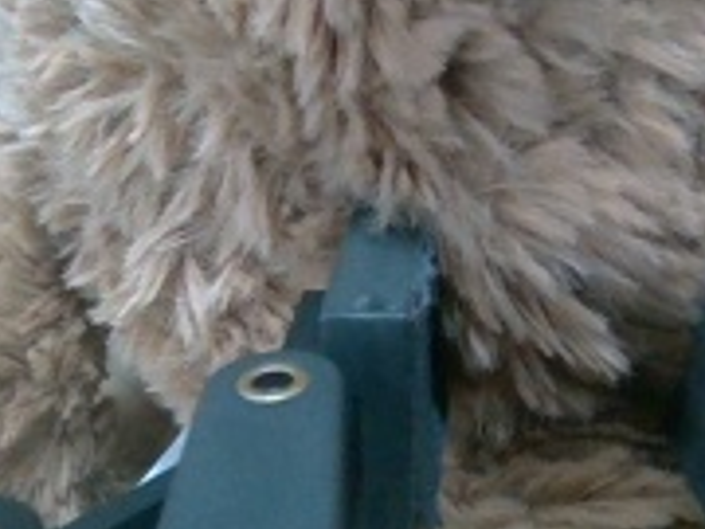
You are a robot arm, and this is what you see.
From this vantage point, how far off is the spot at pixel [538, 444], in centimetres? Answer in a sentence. The spot at pixel [538, 444] sits 8.9 centimetres from the camera.
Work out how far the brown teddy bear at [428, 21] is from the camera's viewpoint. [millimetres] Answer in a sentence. The estimated depth of the brown teddy bear at [428, 21] from the camera is 80 millimetres.
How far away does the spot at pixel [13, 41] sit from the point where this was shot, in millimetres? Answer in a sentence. The z-distance from the camera to the spot at pixel [13, 41] is 112 millimetres.
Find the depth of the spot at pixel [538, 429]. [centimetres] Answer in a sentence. The estimated depth of the spot at pixel [538, 429] from the camera is 8.9 centimetres.
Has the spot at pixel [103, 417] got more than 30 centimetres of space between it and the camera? no
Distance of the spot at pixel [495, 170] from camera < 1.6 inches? no
